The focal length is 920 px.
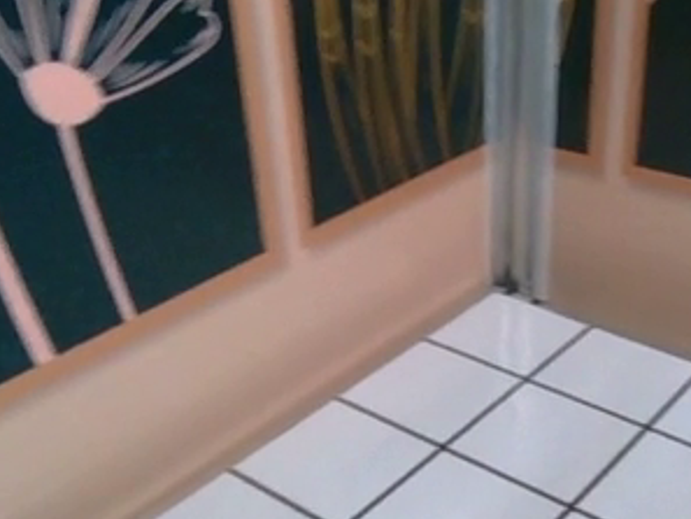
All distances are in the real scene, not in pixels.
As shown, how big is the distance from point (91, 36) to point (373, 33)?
21.5cm

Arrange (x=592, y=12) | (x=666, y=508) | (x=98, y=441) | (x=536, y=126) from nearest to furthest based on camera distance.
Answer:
(x=666, y=508) → (x=98, y=441) → (x=592, y=12) → (x=536, y=126)

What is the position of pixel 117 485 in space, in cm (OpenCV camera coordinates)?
(-13.9, 14.0, 58.1)

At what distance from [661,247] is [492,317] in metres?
0.15

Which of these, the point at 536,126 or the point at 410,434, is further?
the point at 536,126

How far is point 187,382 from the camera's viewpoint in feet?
1.99

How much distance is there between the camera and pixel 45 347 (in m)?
0.53

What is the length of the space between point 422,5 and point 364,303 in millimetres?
223

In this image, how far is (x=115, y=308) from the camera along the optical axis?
1.812 ft

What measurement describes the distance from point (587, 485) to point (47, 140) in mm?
364

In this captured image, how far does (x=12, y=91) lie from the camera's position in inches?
18.89

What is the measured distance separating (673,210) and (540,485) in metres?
0.29

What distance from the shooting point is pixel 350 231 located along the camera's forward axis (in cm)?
69.0

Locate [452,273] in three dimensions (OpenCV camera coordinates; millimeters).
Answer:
(94, 13, 806)

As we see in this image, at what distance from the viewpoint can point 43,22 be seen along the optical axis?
484 millimetres

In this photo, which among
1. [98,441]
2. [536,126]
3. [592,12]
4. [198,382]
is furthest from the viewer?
[536,126]

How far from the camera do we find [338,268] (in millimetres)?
691

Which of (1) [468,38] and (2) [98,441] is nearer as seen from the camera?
(2) [98,441]

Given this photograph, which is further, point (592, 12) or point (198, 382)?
point (592, 12)

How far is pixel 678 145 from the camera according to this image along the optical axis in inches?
28.03

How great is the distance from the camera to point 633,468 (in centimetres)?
56.6

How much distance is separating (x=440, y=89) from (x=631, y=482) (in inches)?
13.27

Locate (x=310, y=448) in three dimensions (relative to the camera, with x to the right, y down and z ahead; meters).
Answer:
(-0.023, 0.127, 0.617)
